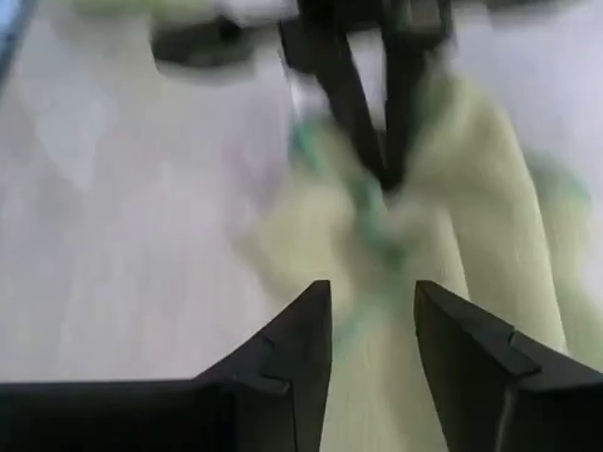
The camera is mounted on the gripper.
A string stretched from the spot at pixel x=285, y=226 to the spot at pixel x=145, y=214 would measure 0.094 m.
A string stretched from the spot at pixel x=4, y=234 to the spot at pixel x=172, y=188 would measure 0.117 m.
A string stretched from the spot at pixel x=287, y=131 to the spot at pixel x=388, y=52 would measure 0.102 m.
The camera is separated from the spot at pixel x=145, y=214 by 0.256 m.
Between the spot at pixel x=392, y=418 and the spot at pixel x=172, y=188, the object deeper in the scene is the spot at pixel x=172, y=188.
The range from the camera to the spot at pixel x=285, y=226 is 0.219 m.
